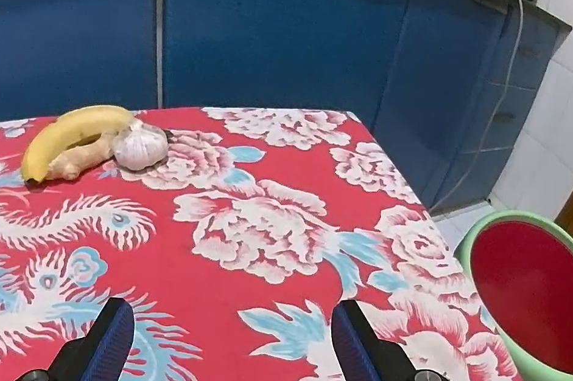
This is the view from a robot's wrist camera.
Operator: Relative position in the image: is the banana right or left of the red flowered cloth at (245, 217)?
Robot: left
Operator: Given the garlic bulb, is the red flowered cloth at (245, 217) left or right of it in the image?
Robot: right
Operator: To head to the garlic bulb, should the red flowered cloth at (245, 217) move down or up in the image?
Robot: up
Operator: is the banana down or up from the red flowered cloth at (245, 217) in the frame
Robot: up
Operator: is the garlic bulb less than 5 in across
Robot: yes
